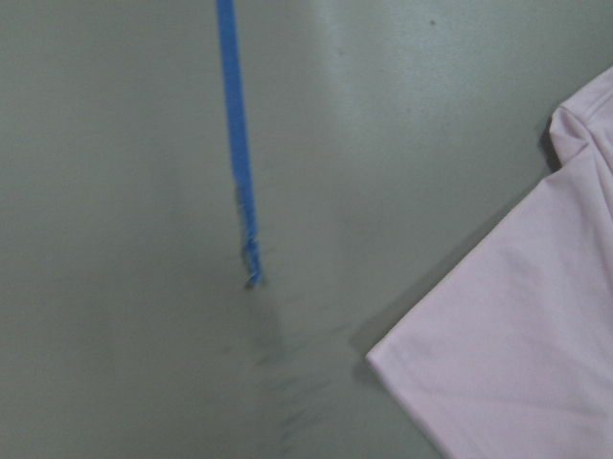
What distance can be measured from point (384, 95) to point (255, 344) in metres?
0.156

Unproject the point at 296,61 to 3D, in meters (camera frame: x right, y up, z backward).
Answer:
(-0.006, 0.096, -0.251)

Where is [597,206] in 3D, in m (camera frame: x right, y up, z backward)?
(0.170, 0.015, -0.259)

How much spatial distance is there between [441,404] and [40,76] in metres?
0.271

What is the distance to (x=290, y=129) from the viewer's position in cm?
24.5

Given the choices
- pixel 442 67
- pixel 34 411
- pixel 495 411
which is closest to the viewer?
pixel 34 411

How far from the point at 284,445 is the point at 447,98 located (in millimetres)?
210

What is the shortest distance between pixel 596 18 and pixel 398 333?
0.774 ft

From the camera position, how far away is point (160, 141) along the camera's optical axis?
0.236 metres

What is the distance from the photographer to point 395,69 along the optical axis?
0.845ft

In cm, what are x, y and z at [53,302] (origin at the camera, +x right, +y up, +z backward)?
(-12.5, -3.5, -21.9)

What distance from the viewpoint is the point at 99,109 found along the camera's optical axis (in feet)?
0.769

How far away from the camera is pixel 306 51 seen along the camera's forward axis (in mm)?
253

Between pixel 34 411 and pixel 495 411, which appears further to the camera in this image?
pixel 495 411

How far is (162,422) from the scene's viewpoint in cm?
21.7

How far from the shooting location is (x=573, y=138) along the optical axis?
0.264m

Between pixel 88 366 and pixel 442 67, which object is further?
pixel 442 67

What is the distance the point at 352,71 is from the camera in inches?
10.01

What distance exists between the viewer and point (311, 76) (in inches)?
9.88

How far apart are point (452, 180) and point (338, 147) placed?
0.221 feet

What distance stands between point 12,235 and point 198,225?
0.091m

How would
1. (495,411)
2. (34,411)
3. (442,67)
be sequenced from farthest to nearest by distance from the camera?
(442,67), (495,411), (34,411)
